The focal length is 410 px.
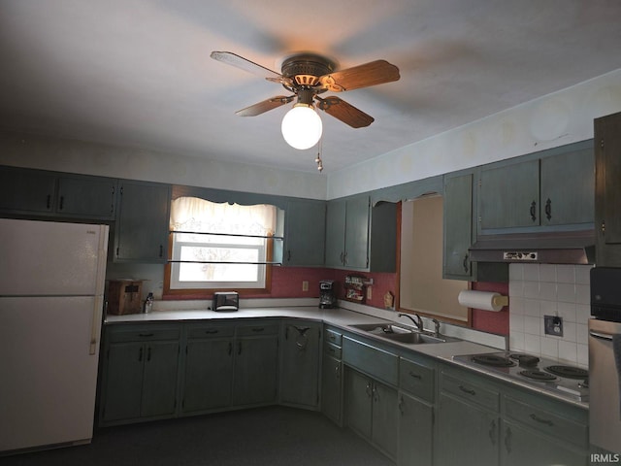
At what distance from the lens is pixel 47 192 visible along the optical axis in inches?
138

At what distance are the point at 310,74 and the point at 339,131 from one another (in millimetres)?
1201

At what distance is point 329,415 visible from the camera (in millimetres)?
3670

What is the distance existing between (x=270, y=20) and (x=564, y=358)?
8.08 feet

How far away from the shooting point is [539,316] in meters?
2.59

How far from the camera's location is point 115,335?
133 inches

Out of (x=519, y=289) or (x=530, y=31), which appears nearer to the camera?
(x=530, y=31)

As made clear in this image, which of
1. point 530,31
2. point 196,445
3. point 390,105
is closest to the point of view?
point 530,31

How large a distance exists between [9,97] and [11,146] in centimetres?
91

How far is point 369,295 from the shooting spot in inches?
170

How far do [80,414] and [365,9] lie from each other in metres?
3.31

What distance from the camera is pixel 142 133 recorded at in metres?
3.41

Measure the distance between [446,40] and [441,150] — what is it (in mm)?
1416

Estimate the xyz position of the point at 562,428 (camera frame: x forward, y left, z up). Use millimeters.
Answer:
(1849, -1146, -890)

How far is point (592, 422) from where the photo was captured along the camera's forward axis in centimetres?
168

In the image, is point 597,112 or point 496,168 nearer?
point 597,112

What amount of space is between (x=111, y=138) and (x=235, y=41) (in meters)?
2.19

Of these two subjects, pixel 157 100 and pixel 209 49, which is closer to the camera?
pixel 209 49

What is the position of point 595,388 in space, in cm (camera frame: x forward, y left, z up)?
(167, -117, -64)

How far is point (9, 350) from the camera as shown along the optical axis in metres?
2.89

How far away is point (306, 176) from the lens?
185 inches

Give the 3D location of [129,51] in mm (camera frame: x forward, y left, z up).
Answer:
(2039, 908, 908)

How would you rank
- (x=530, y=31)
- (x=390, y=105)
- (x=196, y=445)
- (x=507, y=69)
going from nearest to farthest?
(x=530, y=31) → (x=507, y=69) → (x=390, y=105) → (x=196, y=445)
